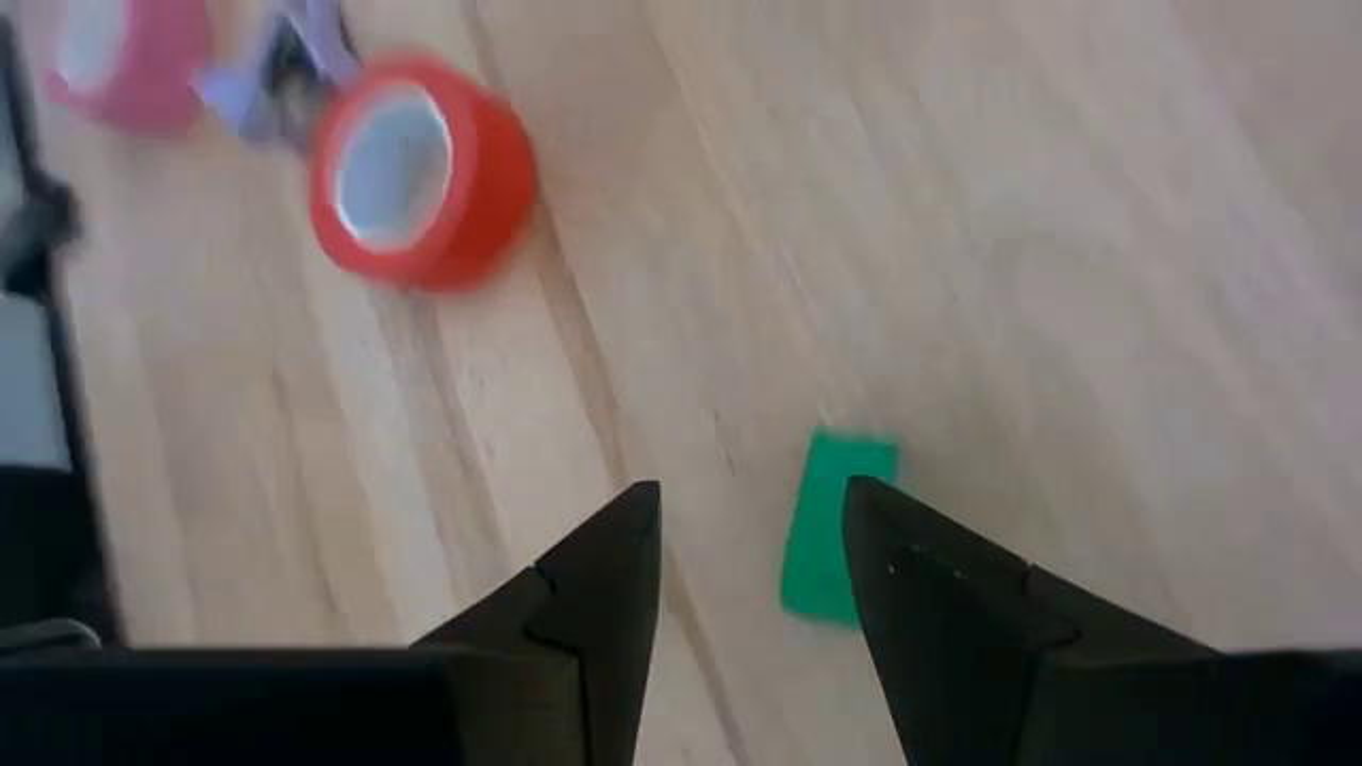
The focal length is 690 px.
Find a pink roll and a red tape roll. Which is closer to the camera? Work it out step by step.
Pink roll: at (135, 43), depth ≈ 24.2 cm
Red tape roll: at (422, 162), depth ≈ 18.8 cm
Depths: 18.8 < 24.2
Closer: red tape roll
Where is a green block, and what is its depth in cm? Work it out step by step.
Position in the image: (848, 456)
Opposite edges: (816, 618), (857, 438)
Size in pixels = √((857 − 816)² + (618 − 438)²) = 185 px
Actual size ≈ 3.7 cm
Distance = focal length × actual size / size in pixels = 690 × 3.7 / 185 = 13.8 cm
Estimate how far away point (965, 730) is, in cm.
7.0
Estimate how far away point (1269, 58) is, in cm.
12.5
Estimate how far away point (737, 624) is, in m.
0.160
